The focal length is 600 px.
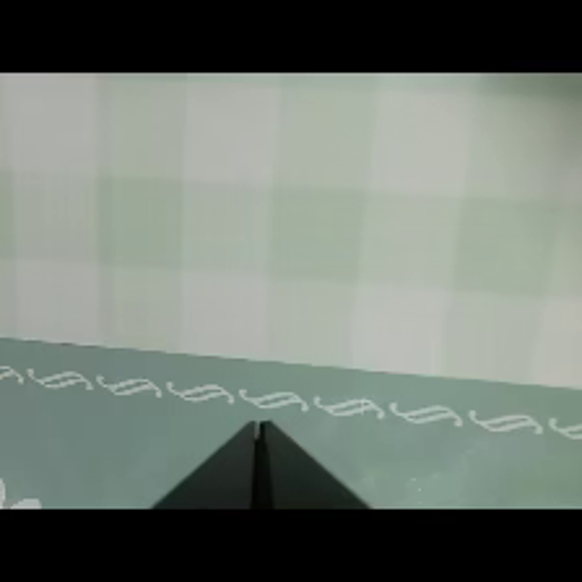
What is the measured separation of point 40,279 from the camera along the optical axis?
294 mm

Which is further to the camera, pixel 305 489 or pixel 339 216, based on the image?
pixel 339 216

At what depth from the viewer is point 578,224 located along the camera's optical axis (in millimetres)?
260

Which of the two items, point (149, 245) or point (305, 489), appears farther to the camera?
point (149, 245)

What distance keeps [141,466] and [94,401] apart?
4.2 centimetres

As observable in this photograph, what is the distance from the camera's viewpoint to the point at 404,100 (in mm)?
254

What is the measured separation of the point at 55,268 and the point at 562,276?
0.24 meters

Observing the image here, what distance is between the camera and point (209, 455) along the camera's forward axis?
308 mm

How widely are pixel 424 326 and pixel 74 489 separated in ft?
0.67

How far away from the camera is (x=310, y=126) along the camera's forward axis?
26.1cm

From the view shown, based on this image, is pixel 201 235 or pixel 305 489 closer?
pixel 305 489

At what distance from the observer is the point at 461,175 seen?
0.26m

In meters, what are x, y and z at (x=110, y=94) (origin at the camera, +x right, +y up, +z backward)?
(-0.063, 0.102, -0.266)

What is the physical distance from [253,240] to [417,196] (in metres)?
0.08

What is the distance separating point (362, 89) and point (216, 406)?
16.3 cm

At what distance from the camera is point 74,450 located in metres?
0.32

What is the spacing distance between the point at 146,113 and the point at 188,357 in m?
0.12

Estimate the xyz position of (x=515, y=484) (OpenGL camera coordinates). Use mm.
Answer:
(129, -79, -293)

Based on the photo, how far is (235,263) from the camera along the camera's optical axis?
0.925 ft

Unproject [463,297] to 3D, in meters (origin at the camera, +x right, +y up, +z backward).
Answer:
(0.097, 0.012, -0.274)

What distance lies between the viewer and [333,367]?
0.29m
